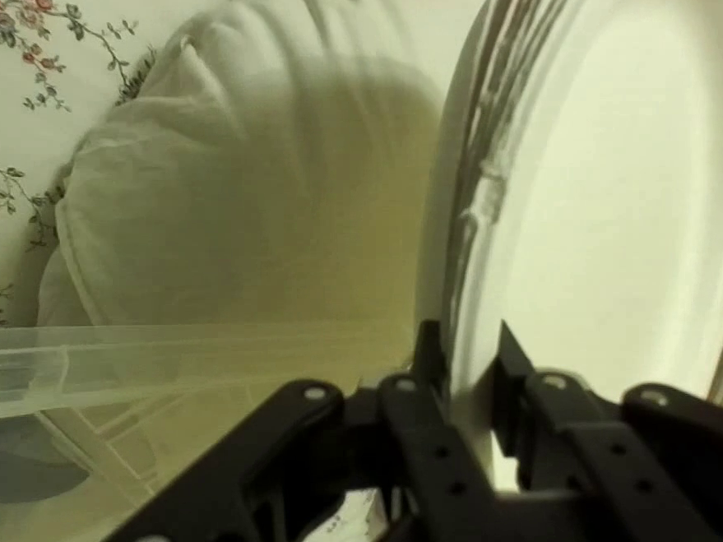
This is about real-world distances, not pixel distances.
Compute the norm of the vector from pixel (x=204, y=177) to pixel (x=390, y=63).
Answer: ~0.132 metres
I'm trying to figure out how much farther back pixel (x=150, y=57) is than pixel (x=450, y=294). Any idea?
Answer: ~0.314 metres
Quick one: depth of pixel (x=57, y=32)?
Answer: ~0.411 metres
What is the depth value of pixel (x=204, y=177)?
Answer: ~0.339 metres
Which of the two, pixel (x=390, y=63) or pixel (x=476, y=249), is further from the camera?
Answer: Pixel (x=390, y=63)
